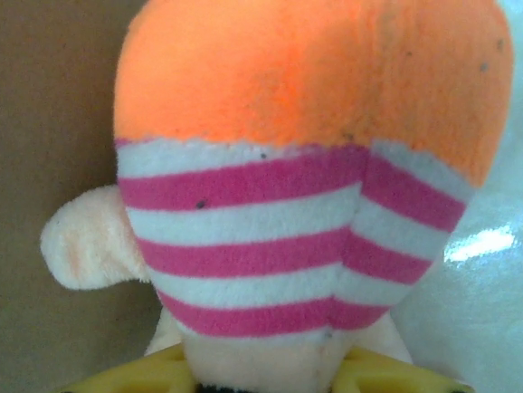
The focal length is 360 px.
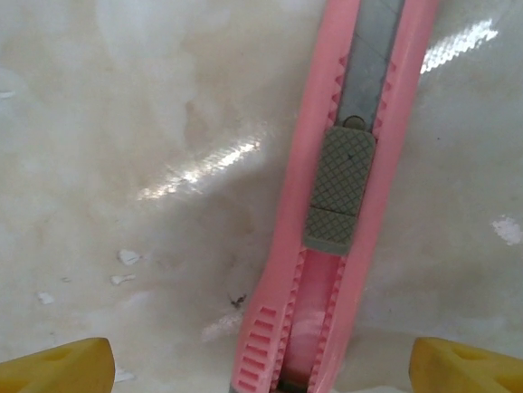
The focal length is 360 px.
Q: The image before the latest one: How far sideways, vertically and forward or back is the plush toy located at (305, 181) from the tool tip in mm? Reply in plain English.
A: 6 mm right, 55 mm up and 18 mm back, relative to the hand.
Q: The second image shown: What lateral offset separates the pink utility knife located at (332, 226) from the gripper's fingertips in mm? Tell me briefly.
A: Close to 19 mm right.
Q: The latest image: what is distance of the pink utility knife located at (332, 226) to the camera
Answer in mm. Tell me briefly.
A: Depth: 95 mm.
